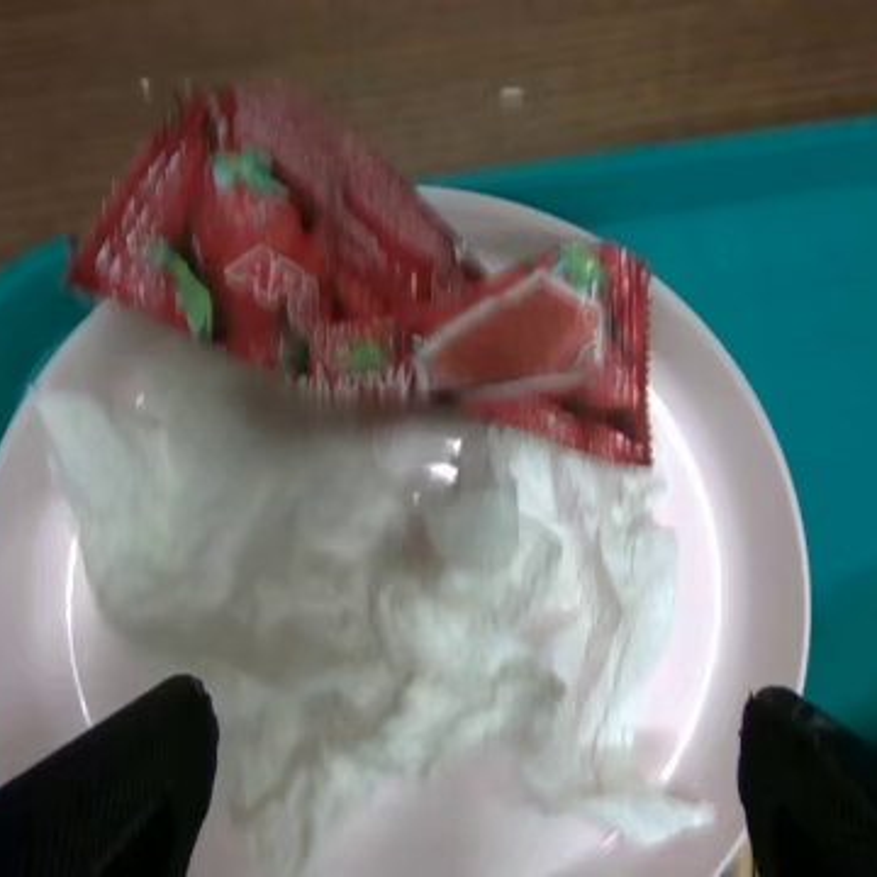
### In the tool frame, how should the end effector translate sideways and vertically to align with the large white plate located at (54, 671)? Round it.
Go 9 cm to the left and 5 cm down.

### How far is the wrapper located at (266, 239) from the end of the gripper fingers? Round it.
8 cm.

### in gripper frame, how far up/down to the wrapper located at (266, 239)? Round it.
The up/down move of the end effector in its own frame that lines it up with the wrapper located at (266, 239) is 5 cm up.

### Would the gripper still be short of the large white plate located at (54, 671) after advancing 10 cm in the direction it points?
No.

